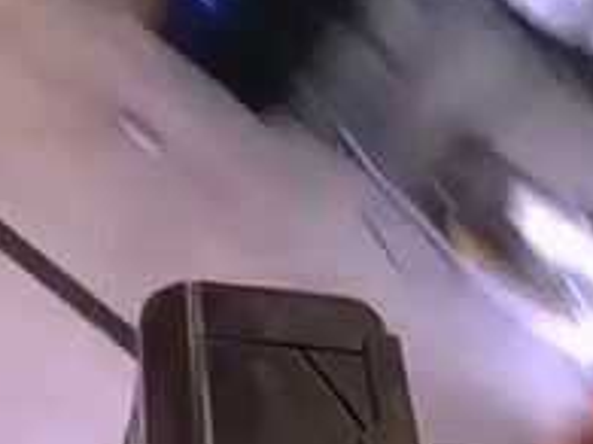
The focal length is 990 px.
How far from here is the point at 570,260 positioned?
2984mm

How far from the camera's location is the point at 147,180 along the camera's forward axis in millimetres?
2293

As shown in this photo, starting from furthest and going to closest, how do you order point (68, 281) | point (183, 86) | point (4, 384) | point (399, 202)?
point (399, 202)
point (183, 86)
point (68, 281)
point (4, 384)

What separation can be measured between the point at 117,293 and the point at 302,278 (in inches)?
22.61

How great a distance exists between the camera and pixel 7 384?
1589mm

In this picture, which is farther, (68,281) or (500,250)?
(500,250)

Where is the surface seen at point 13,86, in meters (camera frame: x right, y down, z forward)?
(-0.649, -0.307, 2.254)

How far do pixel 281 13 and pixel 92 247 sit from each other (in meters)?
1.12

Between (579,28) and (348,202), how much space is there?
3.086 ft

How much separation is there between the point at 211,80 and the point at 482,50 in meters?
0.78

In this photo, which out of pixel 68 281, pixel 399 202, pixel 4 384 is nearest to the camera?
pixel 4 384

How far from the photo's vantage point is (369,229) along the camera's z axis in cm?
274.9

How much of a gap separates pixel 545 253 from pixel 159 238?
1.30 meters

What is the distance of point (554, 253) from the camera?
297.4 centimetres

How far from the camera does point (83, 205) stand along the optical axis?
208.0 cm

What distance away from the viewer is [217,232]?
7.561ft

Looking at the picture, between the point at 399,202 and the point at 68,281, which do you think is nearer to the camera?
the point at 68,281

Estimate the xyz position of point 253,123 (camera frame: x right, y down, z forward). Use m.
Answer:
(-0.127, -0.268, 2.811)

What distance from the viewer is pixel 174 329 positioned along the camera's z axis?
0.11 m

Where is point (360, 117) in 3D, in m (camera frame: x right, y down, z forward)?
(0.180, -0.306, 3.068)

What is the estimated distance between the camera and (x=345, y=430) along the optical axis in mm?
102
